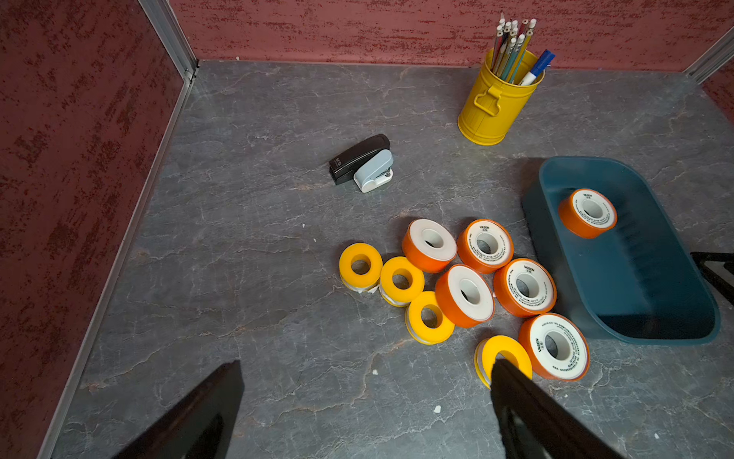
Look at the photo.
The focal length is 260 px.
Pixel (654,217) is at a depth of 357 mm.
Relative to the camera, pixel (486,121) sits at a depth of 435 mm.
Comparing pixel (439,94) with pixel (165,192), the nearer to the camera is pixel (165,192).
Depth comparison of pixel (239,435) and pixel (179,22): the farther is pixel (179,22).
Pixel (649,242) is at a depth of 362 mm.
